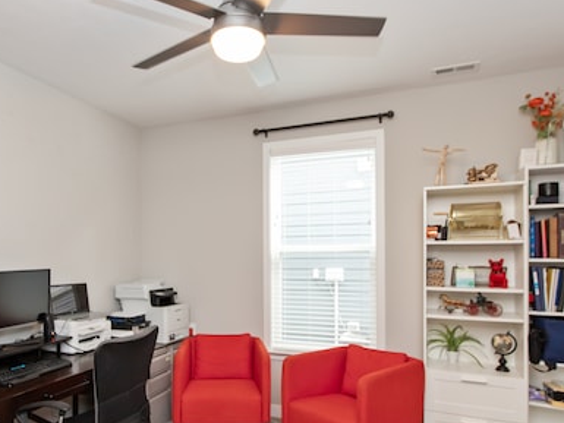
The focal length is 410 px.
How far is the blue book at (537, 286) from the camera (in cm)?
281.4
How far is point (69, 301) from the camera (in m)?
3.240
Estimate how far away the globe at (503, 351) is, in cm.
295.5
